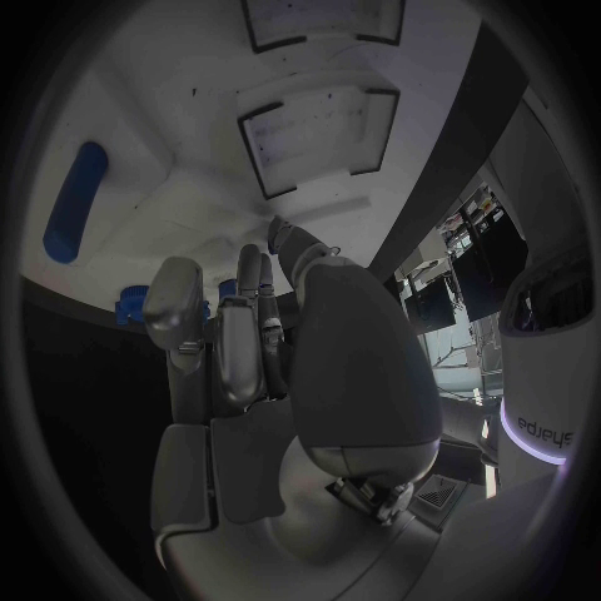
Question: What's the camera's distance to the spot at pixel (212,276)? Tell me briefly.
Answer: Roughly 0.160 m from the viewpoint.

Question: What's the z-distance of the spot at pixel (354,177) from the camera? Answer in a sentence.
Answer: Its depth is about 0.105 m.

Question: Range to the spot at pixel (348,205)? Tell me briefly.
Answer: About 0.128 m from the camera.

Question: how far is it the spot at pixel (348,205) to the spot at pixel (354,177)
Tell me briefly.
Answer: About 0.024 m apart.

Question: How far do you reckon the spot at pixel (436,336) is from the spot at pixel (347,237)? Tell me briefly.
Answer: Around 4.358 m, point to point.

